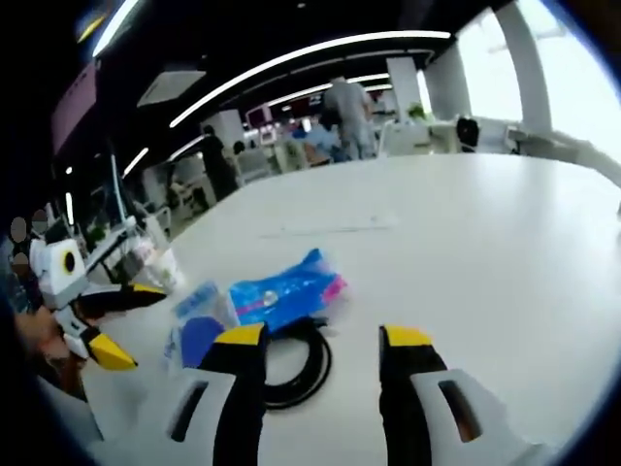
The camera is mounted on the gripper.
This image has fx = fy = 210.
Does the spot at [345, 189] lie farther from the camera than the spot at [393, 317]? True or false? true
If I'm looking through this camera, how far away is the spot at [413, 320]? 0.191 metres
Tell me the distance from the viewpoint to the spot at [441, 335]. 0.164 metres
How far apart are the spot at [393, 317] and the spot at [441, 335] in real space, point to point? 0.059 metres
What's the distance to the spot at [356, 242] from the camera position? 0.345 metres
Estimate how far from the lens the spot at [167, 310] is. 0.293 metres
